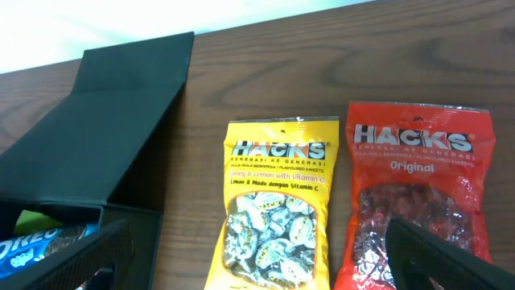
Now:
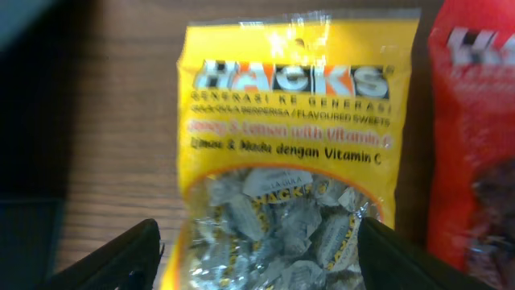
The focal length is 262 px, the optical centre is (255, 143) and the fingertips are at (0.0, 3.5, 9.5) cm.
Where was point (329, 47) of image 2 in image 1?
[298, 134]
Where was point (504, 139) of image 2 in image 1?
[370, 178]
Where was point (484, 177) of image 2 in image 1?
[362, 195]
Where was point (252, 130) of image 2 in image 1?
[258, 175]
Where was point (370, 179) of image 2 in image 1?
[312, 198]
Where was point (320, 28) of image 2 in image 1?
[293, 124]
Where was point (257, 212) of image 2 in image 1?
[260, 214]
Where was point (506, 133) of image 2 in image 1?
[371, 175]
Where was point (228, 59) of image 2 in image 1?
[248, 140]
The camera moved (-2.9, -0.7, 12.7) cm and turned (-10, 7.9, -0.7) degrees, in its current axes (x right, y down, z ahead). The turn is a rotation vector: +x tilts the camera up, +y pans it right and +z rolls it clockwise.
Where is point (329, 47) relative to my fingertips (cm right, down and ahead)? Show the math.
Same point in image 1: (298, 134)
Lens distortion: small
With the camera's turn undone = (298, 134) rotated by (10, -7.9, 0.7) degrees = (262, 88)
Shift in x = 262 − 329 = -67 px
Pixels from centre = 262 − 255 = 7 px
Depth = (focal length × move right − pixels from centre × move ahead) / shift = (262 × (-2.9) − 7 × 12.7) / (-67) = (-759.8 − 88.9) / (-67) = -848.7 / (-67) = 12.7 cm
Right of the camera = (x − centre x) × depth / focal length = (329 − 255) × 12.7 / 262 = 3.6 cm
Down from the camera = (y − centre y) × depth / focal length = (47 − 143) × 12.7 / 262 = -4.7 cm
Offset = (right, down, depth) − fingertips = (3.6, -4.7, 12.7) − (0.0, 3.5, 9.5) = (3.6, -8.2, 3.2) cm
Between the fingers? no
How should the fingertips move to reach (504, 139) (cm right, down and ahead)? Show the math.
Same point in image 1: (370, 178)
Lens distortion: small
With the camera's turn undone = (370, 178) rotated by (10, -7.9, 0.7) degrees = (328, 133)
Shift in x = 328 − 504 = -176 px
Pixels from centre = 328 − 255 = 73 px
Depth = (focal length × move right − pixels from centre × move ahead) / shift = (262 × (-2.9) − 73 × 12.7) / (-176) = (-759.8 − 927.1) / (-176) = -1686.9 / (-176) = 9.6 cm
Right of the camera ≈ 9.3 cm
Down from the camera ≈ -0.1 cm
Offset = (right, down, depth) − fingertips = (9.3, -0.1, 9.6) − (0.0, 3.5, 9.5) = (9.3, -3.6, 0.1) cm
Between the fingers? no
